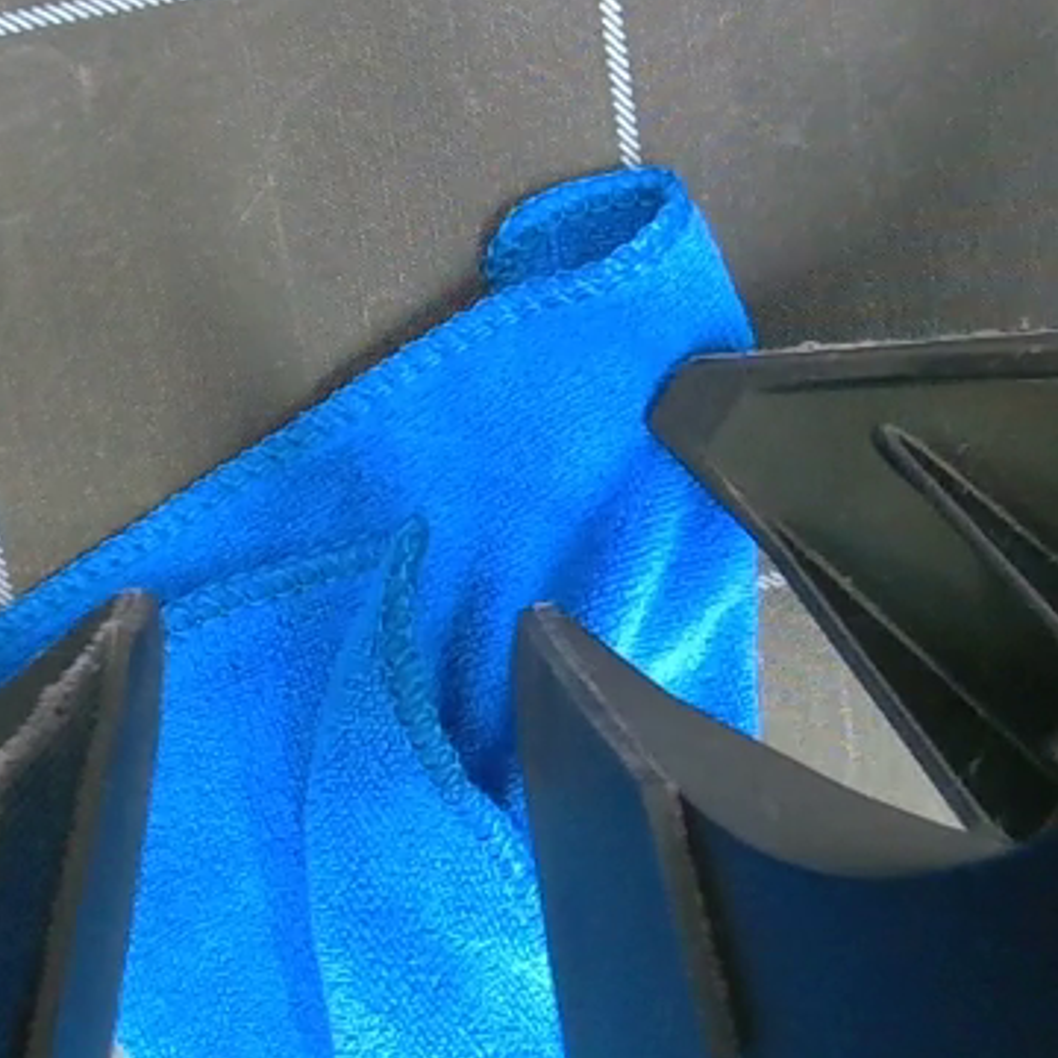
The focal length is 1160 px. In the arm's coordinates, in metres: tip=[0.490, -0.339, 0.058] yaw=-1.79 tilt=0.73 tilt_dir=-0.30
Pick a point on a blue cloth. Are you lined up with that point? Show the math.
Blue cloth: at (336, 983)
Spot straight below the gripper: (323, 577)
Error right in the picture ≈ 0.002 m
Error up in the picture ≈ -0.067 m
Picture right, in the arm's axes = (cos(yaw), sin(yaw)) = (cos(-1.79), sin(-1.79)) = (-0.217, -0.976)
Picture up, in the arm's axes = (-sin(yaw), cos(yaw)) = (0.976, -0.217)
Move = error right * picture right + error up * picture up = 0.002 * (-0.217, -0.976) + (-0.067) * (0.976, -0.217) = (-0.066, 0.013) m
Goal = tip + move = (0.490, -0.339) + (-0.066, 0.013) = (0.424, -0.326) m
Distance to move = sqrt((-0.066)^2 + 0.013^2) = 0.067 m
Lined up (within 0.02 m)? 0.067 >= 0.02, so no
